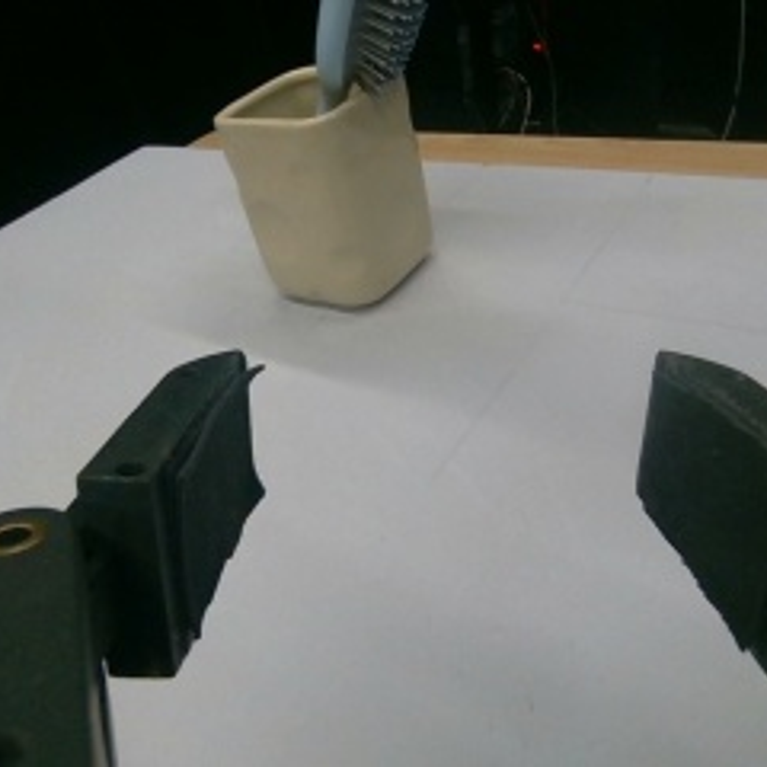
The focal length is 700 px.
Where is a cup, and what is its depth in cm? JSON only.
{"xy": [333, 190], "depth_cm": 33.3}
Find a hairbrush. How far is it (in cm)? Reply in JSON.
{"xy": [362, 36], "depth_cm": 30.7}
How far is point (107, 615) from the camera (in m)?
0.073
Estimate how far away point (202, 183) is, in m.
0.595
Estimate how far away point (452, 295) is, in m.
0.377
